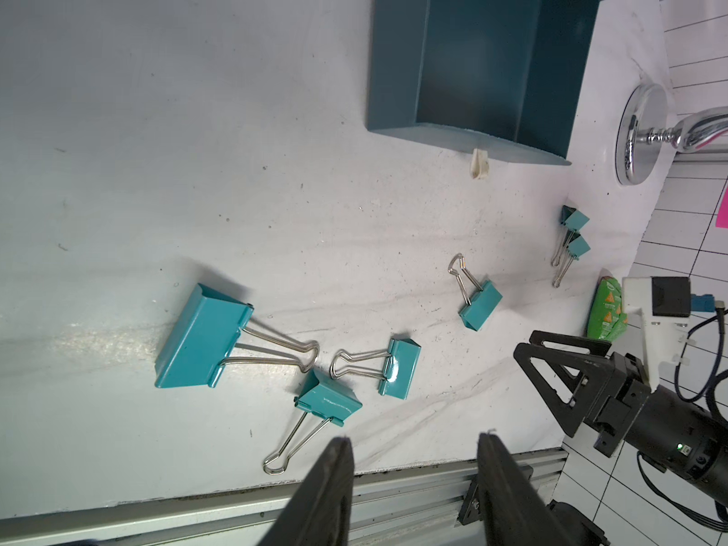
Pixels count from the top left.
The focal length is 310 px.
less depth (the point at x=551, y=184 vs the point at x=427, y=232): the point at x=427, y=232
estimated depth of the point at x=202, y=244: 19.4 centimetres
the point at x=321, y=19 z distance from camera: 19.4 centimetres
further back: the point at x=170, y=169 or the point at x=601, y=406: the point at x=601, y=406
the point at x=53, y=218 distance from viewpoint: 16.1 centimetres
distance between the point at x=170, y=169 and the point at x=601, y=406: 33.3 centimetres
